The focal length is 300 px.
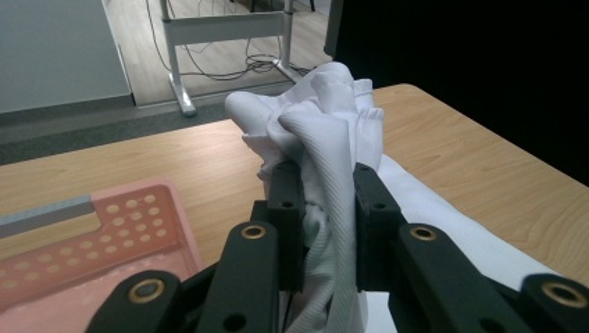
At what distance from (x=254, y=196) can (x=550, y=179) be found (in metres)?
0.436

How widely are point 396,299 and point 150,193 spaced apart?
24.6cm

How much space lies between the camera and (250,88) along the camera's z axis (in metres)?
1.940

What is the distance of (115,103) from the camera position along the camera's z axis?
1.610 m

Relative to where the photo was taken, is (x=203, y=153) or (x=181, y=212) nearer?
(x=181, y=212)

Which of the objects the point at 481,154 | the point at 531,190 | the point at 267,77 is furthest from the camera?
the point at 267,77

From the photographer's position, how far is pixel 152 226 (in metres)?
0.287

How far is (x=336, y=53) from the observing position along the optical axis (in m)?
1.610

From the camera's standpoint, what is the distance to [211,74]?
2043 millimetres

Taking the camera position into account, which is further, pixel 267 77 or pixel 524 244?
pixel 267 77

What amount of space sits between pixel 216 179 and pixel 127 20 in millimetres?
3092

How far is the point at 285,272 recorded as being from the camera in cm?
8.0

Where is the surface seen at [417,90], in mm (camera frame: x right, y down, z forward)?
(261, -162, 640)

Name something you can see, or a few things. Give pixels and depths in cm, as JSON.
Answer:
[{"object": "cloth", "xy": [334, 139], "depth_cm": 9.1}, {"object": "pink perforated basket", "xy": [104, 229], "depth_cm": 26.4}]

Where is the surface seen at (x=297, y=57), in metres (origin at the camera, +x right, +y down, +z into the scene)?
(0.026, -0.866, 2.385)

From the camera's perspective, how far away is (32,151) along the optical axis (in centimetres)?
134.3

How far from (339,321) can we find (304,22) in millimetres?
3376

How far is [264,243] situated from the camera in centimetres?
6.6
